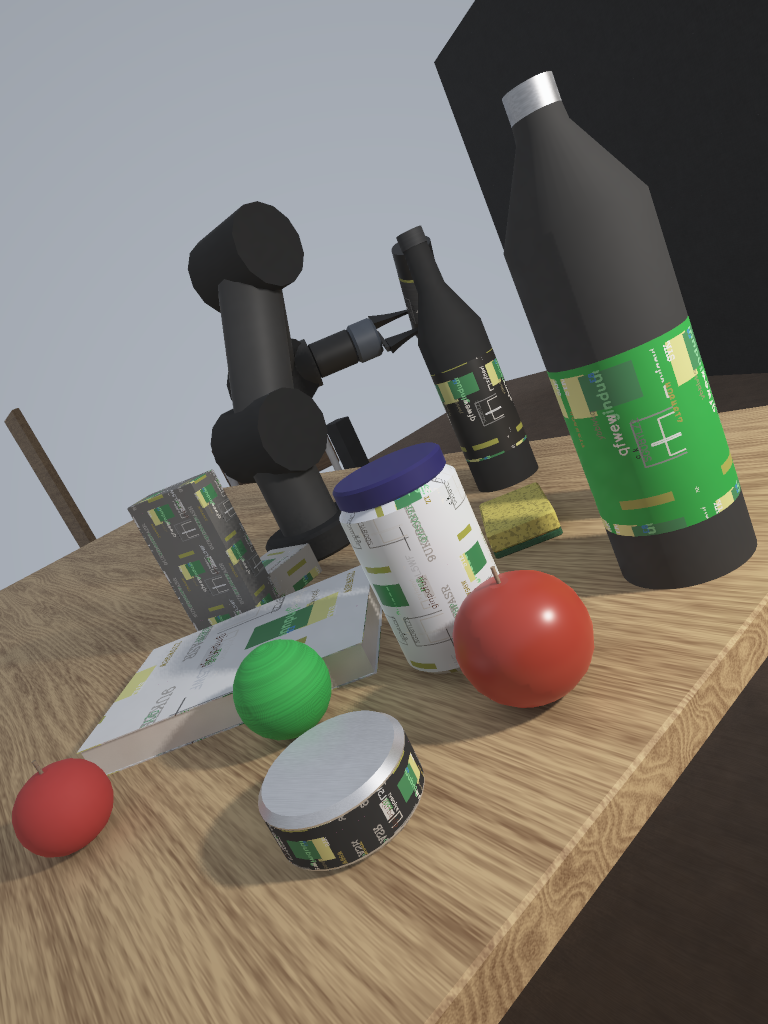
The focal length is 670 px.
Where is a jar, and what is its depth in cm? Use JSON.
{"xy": [416, 547], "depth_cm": 41.7}
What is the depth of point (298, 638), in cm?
54.4
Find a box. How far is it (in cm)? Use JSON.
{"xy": [203, 550], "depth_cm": 66.2}
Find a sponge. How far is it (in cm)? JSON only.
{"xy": [519, 520], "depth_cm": 58.5}
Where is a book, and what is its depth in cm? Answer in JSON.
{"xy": [210, 658], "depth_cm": 58.8}
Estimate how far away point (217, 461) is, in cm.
84.5
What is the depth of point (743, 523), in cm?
42.1
